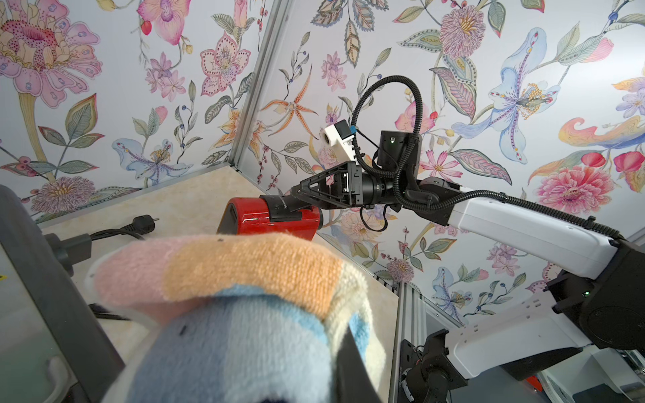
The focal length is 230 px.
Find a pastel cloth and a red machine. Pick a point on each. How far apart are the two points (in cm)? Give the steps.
Pastel cloth: pixel (294, 305), depth ≈ 7.4 cm
Red machine: pixel (263, 214), depth ≈ 40.8 cm
Difference across the image ≈ 9.3 cm
Depth difference = 40.8 − 7.4 = 33.4 cm
Total distance = √(difference across the image² + depth difference²) = √(9.3² + 33.4²) = 34.7 cm
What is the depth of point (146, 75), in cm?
44.5
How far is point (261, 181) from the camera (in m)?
0.872
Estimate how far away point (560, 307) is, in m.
0.312
